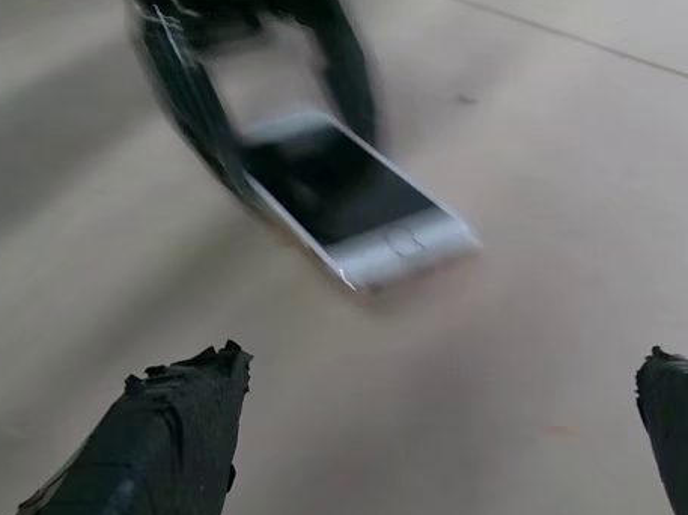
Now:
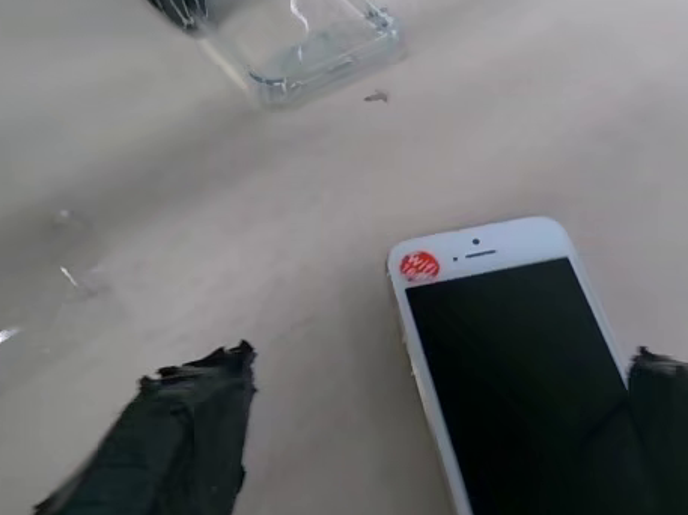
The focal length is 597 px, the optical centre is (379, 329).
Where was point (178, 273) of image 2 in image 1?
hidden
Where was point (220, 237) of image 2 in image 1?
hidden
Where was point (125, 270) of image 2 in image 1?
hidden
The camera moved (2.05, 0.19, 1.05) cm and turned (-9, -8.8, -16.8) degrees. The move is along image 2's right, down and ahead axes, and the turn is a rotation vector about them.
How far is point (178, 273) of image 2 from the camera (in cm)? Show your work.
Match in image 1: hidden, so can't triangulate
Depth by eye ≈ 17.7 cm
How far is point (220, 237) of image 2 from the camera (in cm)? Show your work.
Match in image 1: hidden, so can't triangulate
Depth by eye ≈ 18.4 cm
